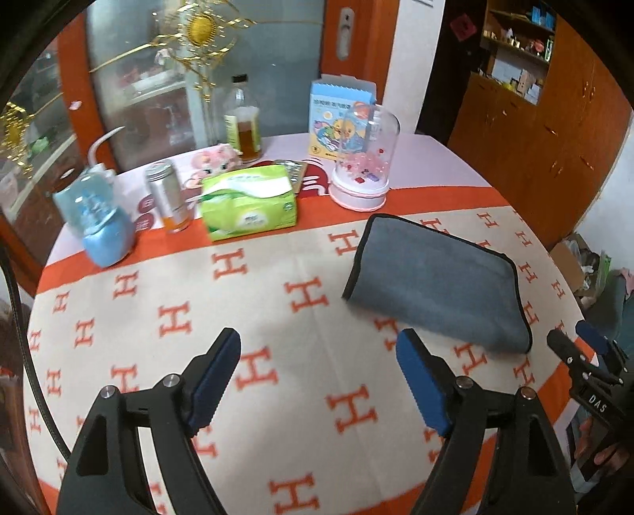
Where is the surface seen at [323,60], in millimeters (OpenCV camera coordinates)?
(21, -538, 459)

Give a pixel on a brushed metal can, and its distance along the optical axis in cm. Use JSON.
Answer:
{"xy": [169, 196], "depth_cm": 30.6}

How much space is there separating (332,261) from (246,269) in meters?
0.118

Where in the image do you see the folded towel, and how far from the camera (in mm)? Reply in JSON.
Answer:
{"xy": [432, 281], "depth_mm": 311}

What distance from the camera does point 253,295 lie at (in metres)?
0.297

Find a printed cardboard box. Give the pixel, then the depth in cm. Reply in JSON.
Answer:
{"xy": [337, 115], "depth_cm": 41.9}

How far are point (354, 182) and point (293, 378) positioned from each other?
0.303 metres

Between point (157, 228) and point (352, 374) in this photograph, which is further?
point (157, 228)

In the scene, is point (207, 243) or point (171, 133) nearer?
point (207, 243)

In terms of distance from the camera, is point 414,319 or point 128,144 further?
point 128,144

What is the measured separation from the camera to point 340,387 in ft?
0.780

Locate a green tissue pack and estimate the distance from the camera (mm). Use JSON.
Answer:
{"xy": [248, 202], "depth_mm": 311}

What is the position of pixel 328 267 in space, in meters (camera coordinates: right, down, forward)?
(0.018, -0.001, 0.330)

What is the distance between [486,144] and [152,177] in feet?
7.273

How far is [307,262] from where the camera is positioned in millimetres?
334

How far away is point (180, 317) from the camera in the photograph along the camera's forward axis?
27.0cm

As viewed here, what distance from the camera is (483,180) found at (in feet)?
1.807

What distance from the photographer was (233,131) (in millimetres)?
414

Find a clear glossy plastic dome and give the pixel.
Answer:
(363, 155)

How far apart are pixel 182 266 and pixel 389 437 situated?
1.121 ft

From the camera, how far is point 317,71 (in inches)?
19.58

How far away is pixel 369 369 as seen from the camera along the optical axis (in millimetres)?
251
